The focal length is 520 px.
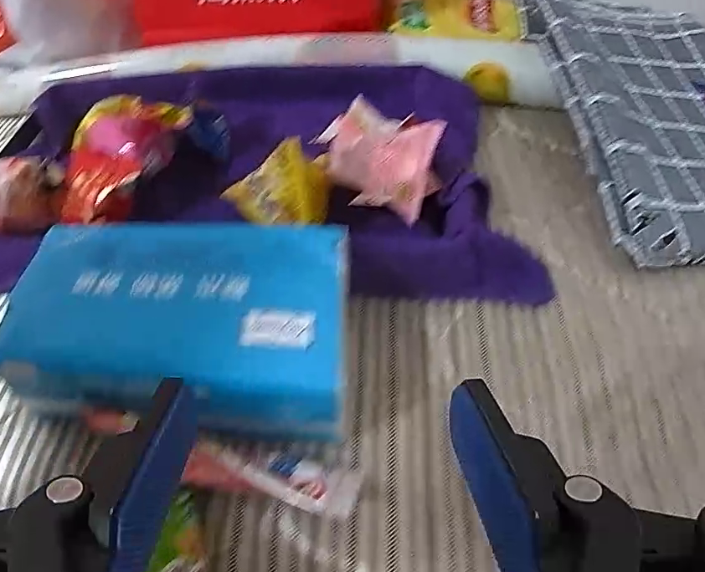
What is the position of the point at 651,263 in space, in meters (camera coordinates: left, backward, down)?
(-0.186, -0.281, -0.011)

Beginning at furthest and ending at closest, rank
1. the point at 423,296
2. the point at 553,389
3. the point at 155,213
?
1. the point at 155,213
2. the point at 423,296
3. the point at 553,389

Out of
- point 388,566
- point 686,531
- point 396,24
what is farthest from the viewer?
point 396,24

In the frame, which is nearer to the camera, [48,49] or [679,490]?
[679,490]

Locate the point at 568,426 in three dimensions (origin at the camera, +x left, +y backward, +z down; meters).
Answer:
(-0.106, -0.230, 0.069)

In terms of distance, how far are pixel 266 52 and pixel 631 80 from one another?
0.312m

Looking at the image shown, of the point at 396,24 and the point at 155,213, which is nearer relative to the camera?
the point at 155,213

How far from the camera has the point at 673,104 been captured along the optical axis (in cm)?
36.0

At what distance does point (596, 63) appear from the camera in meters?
0.336

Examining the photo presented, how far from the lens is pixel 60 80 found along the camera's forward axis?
38.4 cm

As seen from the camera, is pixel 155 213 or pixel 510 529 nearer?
pixel 510 529

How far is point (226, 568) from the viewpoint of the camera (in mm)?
184

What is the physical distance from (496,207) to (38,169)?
0.300 metres

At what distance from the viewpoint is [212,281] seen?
0.206 metres

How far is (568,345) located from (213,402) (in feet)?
0.603

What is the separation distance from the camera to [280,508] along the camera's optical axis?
202mm

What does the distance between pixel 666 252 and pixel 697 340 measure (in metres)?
0.058

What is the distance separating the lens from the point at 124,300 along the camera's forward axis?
19.8 centimetres

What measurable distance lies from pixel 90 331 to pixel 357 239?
0.134m

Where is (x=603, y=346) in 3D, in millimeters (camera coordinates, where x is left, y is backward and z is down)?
(-138, -259, 35)

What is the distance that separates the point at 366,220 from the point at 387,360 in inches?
3.48

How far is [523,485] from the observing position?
3.12 inches

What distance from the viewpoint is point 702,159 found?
1.067 feet
